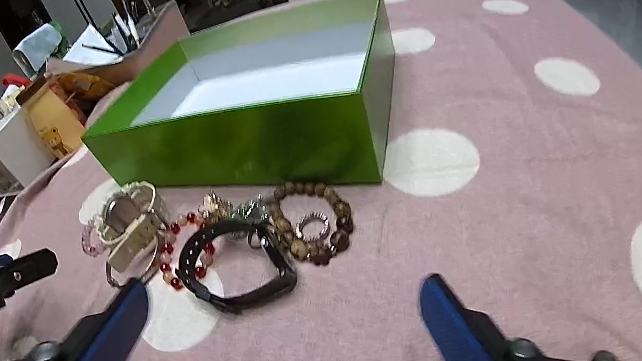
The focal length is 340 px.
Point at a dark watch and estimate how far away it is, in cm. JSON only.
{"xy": [262, 237], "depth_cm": 21.6}
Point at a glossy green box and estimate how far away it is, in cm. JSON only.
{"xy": [305, 115], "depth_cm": 19.6}
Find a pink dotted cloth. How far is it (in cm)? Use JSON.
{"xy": [546, 180], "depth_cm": 17.4}
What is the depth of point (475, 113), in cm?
23.8
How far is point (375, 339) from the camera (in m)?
0.15
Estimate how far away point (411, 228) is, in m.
0.19
